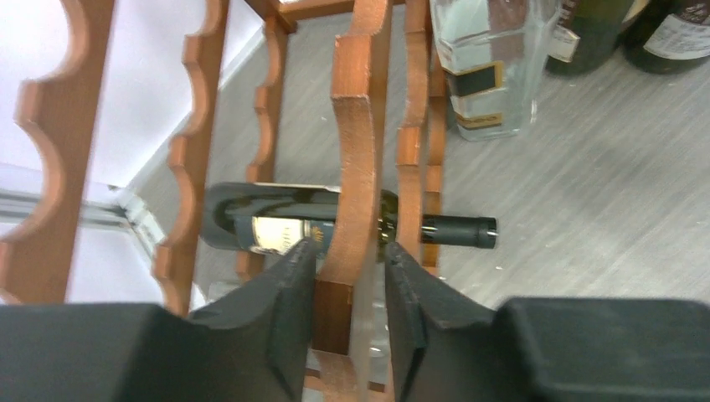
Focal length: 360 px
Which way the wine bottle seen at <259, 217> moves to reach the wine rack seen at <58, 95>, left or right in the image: left.
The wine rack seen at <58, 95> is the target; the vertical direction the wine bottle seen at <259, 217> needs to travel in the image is up.
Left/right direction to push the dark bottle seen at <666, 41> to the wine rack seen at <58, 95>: left.
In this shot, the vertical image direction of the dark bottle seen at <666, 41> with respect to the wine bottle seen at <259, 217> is up.
